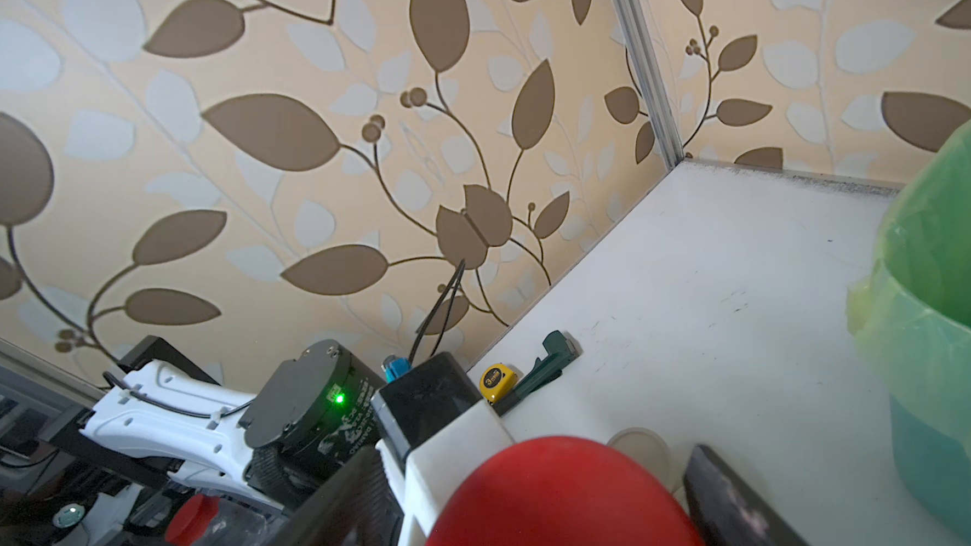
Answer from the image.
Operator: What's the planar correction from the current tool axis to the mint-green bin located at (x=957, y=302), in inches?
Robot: In the end effector's frame, pointing the fingers straight at the mint-green bin located at (x=957, y=302) calls for a shift of 11.7 inches right and 2.1 inches down.
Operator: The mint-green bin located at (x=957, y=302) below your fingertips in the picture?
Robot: No.
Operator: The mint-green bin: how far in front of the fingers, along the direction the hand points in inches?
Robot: Moving straight along its axis, the tool tip reaches the level of the mint-green bin after 6.2 inches.
